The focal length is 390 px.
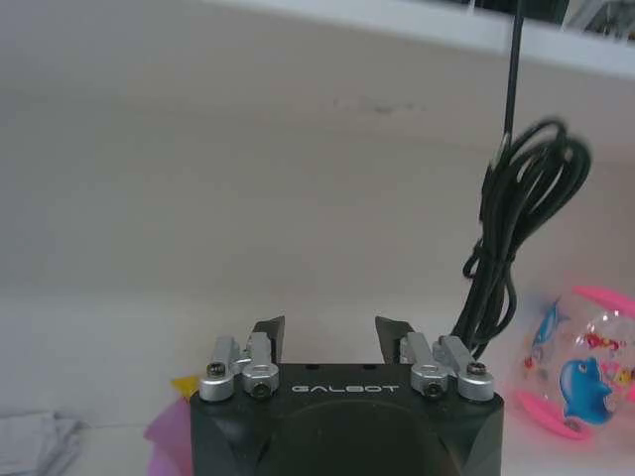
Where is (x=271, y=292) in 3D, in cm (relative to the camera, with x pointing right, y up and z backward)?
(-4.5, -5.6, -43.0)

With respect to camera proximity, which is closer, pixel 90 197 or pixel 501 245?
pixel 501 245

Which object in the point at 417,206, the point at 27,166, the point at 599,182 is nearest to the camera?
the point at 27,166

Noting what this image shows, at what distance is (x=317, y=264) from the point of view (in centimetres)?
43.7

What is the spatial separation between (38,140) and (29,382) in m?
0.241

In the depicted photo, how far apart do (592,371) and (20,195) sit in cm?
61.4

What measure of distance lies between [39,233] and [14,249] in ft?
0.089

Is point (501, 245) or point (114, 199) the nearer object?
point (501, 245)

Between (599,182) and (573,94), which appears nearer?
(573,94)

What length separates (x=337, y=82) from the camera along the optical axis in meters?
0.261

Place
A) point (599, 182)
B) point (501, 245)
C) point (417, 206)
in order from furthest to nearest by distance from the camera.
point (599, 182) > point (417, 206) > point (501, 245)

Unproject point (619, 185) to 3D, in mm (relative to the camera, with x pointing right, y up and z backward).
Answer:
(403, 73, -505)

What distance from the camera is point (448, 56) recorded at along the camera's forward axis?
8.16 inches

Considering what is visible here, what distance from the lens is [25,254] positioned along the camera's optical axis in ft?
1.240

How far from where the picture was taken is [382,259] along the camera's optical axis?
45.2 cm

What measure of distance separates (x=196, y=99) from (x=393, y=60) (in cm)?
17.7

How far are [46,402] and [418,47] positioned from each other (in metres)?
0.462

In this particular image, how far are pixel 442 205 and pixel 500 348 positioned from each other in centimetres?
20.5

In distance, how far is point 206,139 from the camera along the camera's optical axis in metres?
0.400

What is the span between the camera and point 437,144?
0.440 metres

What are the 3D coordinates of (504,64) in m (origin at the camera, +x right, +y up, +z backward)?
(0.105, 0.097, -0.211)

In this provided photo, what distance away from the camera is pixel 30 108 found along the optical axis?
36.2cm

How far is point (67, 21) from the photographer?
0.196 metres
